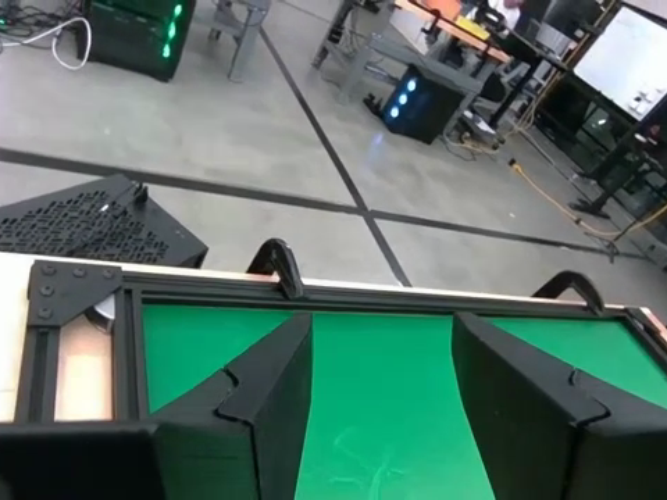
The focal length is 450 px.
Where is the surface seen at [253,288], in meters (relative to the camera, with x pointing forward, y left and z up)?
(0.437, 0.077, -0.037)

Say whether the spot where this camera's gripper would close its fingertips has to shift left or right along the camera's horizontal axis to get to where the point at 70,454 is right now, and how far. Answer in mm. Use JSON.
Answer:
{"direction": "left", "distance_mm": 33}

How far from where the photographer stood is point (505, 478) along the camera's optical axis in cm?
7.8

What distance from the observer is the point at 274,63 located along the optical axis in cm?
332.7

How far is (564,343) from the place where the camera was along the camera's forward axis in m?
0.66

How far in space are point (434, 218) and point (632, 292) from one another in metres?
1.87

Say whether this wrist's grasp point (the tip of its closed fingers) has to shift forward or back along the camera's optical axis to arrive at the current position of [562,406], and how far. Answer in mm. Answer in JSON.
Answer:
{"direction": "back", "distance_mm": 47}

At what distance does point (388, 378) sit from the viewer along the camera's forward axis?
1.470 feet

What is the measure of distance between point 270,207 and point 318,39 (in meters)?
2.86

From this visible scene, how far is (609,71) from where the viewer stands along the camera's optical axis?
14.665 ft

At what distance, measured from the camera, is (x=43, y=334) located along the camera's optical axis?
308 millimetres

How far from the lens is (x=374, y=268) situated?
205.9cm

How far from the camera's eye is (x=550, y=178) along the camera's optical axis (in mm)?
4575

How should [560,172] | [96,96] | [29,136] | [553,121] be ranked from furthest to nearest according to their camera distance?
[553,121] > [560,172] > [96,96] > [29,136]

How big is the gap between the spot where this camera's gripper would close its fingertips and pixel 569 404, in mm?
52

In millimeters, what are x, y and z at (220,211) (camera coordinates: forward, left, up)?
(1862, 465, 157)

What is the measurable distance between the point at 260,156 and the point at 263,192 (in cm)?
30.5

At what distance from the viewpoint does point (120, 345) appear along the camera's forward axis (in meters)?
0.33

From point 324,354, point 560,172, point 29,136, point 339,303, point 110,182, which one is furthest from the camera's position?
point 560,172

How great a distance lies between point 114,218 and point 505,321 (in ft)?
2.20

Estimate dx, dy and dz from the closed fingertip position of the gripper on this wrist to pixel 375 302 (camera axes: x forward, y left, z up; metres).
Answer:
(0.398, -0.036, -0.039)

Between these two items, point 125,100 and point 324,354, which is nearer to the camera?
point 324,354

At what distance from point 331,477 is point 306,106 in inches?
115.40

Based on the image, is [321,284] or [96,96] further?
[96,96]

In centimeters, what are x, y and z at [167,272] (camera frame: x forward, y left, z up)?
(39.9, 14.6, -2.0)

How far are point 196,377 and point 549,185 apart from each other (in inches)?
182.02

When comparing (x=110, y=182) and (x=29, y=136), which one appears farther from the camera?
(x=29, y=136)
